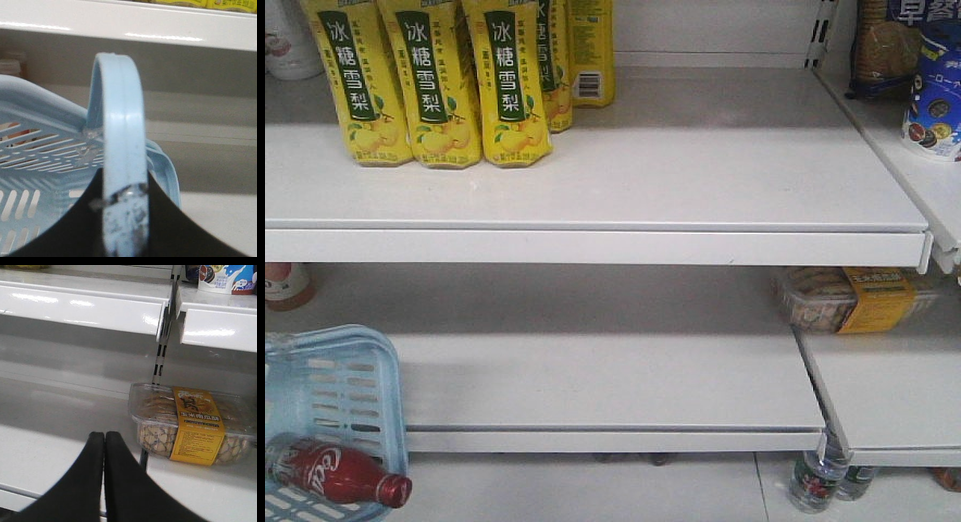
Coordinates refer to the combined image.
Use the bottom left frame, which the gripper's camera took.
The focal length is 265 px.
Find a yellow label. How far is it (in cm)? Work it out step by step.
Location: (192, 425)
Edge pixels: (178, 425), (224, 427)
Size in pixels = sqrt((224 - 178)^2 + (427 - 425)^2) = 46 px
Physical size: about 7.5 cm
Depth = focal length * physical size / size in pixels = 265 * 7.5 / 46 = 43.2 cm
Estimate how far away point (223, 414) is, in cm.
47.9
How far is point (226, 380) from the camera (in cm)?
60.4
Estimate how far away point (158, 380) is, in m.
0.65
